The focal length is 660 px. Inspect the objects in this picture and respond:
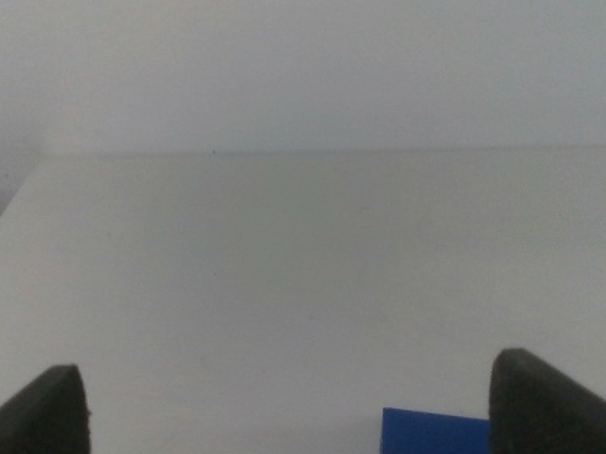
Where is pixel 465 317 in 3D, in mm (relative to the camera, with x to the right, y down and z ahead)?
(99, 56, 407)

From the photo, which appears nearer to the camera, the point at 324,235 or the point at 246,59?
the point at 324,235

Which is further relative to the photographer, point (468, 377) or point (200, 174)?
point (200, 174)

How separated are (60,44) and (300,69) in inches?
8.51

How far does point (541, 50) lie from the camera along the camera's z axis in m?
0.611

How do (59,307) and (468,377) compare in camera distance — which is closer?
(468,377)

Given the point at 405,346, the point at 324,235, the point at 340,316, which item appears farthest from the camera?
the point at 324,235

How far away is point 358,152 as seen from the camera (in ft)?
2.130

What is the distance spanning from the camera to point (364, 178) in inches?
23.46

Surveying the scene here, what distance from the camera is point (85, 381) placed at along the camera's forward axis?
1.162 feet

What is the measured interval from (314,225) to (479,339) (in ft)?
0.563

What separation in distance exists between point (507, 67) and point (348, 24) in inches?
6.01

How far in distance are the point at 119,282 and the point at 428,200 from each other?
26.2 cm

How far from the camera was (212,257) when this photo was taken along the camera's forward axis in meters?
0.472

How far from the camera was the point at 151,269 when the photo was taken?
45.7 centimetres

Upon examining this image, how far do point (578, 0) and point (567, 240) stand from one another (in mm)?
235

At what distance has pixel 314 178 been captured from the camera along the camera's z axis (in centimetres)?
59.6

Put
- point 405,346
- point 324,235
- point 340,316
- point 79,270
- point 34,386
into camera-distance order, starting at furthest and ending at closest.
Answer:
point 324,235
point 79,270
point 340,316
point 405,346
point 34,386

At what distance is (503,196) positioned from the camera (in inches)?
22.06

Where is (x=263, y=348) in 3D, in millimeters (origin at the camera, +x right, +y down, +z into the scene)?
(-23, 70, 381)

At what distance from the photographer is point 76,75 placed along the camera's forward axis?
1.981 ft

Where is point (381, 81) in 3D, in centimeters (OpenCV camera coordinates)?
(7.3, -13.5, 61.9)

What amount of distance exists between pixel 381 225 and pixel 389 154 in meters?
0.149
